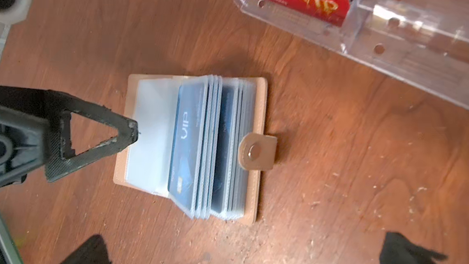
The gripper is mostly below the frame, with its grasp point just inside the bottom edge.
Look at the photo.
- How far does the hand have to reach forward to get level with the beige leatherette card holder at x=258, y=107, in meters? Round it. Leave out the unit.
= 0.13
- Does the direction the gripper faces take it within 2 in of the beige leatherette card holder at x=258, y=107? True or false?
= True.
